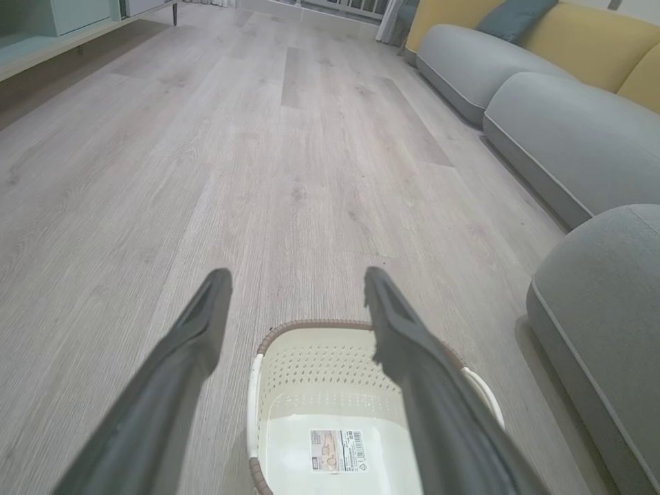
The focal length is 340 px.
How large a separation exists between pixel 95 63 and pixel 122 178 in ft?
3.291

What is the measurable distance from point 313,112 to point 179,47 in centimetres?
101.0

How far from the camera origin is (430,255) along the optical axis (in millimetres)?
934

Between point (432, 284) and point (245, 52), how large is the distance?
200.5cm

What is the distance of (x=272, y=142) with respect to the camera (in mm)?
1223

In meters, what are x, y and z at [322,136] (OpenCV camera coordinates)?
(-0.036, -0.461, 1.375)

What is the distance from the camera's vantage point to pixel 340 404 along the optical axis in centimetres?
55.6

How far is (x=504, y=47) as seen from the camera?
6.677 ft

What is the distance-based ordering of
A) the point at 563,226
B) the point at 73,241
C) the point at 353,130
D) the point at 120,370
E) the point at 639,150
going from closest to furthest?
the point at 120,370 < the point at 73,241 < the point at 639,150 < the point at 563,226 < the point at 353,130

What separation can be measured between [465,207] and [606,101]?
72.4 centimetres

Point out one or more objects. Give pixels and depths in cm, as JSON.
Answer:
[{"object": "seat", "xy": [640, 323], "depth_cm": 52.1}]

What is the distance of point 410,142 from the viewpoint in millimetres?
1544

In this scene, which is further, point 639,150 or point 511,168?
point 511,168

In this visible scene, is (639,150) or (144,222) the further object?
(639,150)

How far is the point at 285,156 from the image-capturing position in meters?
1.172

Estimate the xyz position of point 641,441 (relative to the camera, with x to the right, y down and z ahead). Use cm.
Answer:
(44.7, 28.0, 49.2)

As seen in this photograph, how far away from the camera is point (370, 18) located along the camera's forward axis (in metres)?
3.765

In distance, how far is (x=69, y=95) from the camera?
1.139 meters
